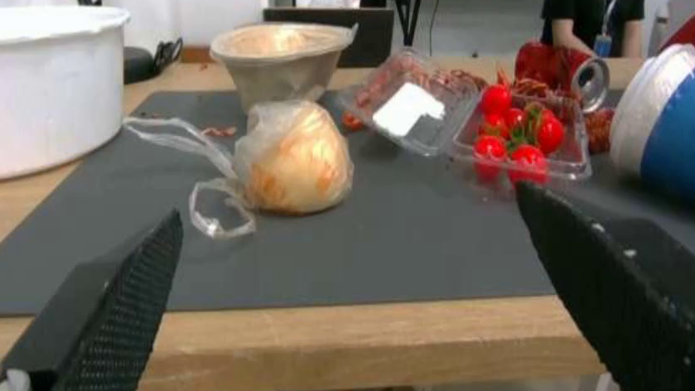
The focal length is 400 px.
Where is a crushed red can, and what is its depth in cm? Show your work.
Location: (568, 70)
Endpoints: (520, 49), (607, 93)
Apparent size = √((607 − 520)² + (93 − 49)²) = 97 px
True size ≈ 12.8 cm
Depth = focal length × true size ÷ apparent size = 400 × 12.8 ÷ 97 = 52.8 cm
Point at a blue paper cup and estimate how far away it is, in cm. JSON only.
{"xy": [662, 118], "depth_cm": 30.7}
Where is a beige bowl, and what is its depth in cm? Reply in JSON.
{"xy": [276, 62], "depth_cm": 39.8}
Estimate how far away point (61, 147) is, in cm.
35.3
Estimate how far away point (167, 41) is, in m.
0.781
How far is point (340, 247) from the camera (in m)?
0.260
